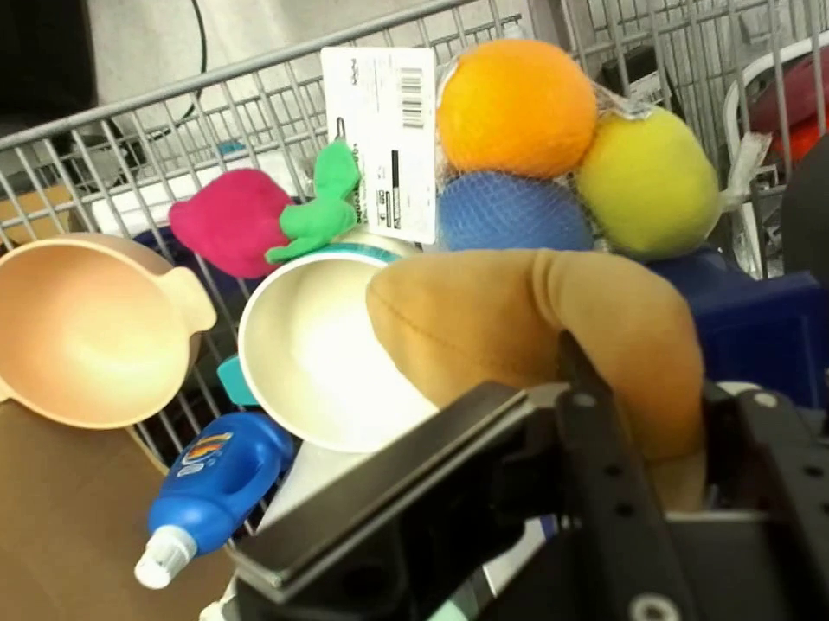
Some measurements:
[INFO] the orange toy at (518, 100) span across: 7.9 cm
